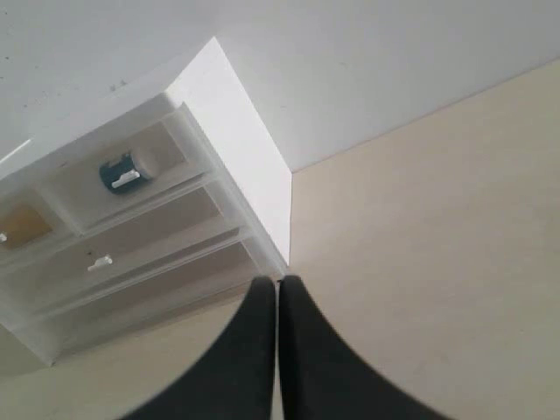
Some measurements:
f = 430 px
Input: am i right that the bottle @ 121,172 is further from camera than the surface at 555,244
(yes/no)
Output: Yes.
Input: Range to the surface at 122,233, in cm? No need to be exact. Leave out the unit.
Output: 47
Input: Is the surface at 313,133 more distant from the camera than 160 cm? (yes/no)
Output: No.
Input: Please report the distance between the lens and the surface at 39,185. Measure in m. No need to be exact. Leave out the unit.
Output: 0.44
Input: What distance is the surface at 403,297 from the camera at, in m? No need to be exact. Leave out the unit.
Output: 0.38
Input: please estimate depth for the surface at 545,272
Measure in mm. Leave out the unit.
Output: 333
